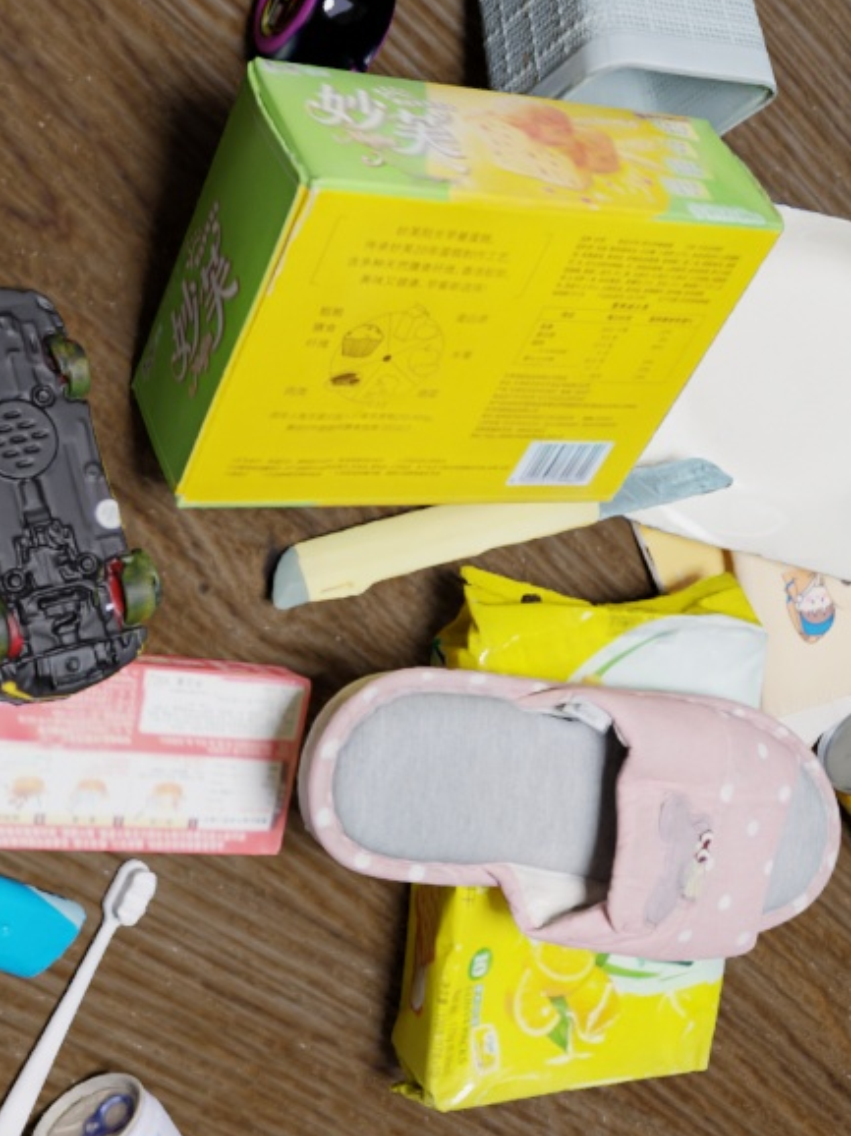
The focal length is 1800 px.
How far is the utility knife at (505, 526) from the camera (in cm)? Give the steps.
Edge pixels: (270, 587), (712, 462)
Real span parallel to the image plane ≈ 19.7 cm
Span in the image = √((712 - 270)² + (587 - 462)²) = 459 px
Depth = focal length × real span / span in the image = 1800 × 19.7 / 459 = 77.3 cm
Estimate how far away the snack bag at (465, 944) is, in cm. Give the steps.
Edge pixels: (520, 580), (465, 1109)
Real span parallel to the image plane ≈ 24.0 cm
Span in the image = √((520 - 465)² + (1109 - 580)²) = 532 px
Depth = focal length × real span / span in the image = 1800 × 24.0 / 532 = 81.2 cm
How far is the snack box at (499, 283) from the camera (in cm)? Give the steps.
Edge pixels: (165, 279), (754, 274)
Real span parallel to the image plane ≈ 22.5 cm
Span in the image = √((754 - 165)² + (279 - 274)²) = 589 px
Depth = focal length × real span / span in the image = 1800 × 22.5 / 589 = 68.8 cm
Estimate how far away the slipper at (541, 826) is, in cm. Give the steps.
Edge pixels: (296, 785), (838, 847)
Real span parallel to the image plane ≈ 22.5 cm
Span in the image = √((838 - 296)² + (847 - 785)²) = 546 px
Depth = focal length × real span / span in the image = 1800 × 22.5 / 546 = 74.2 cm
